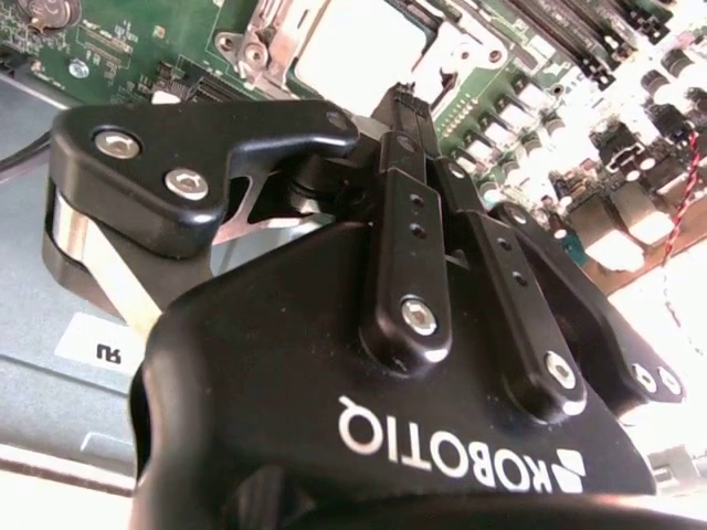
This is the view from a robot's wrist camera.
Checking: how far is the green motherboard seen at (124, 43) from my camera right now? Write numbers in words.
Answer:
one hundred eighty-one millimetres
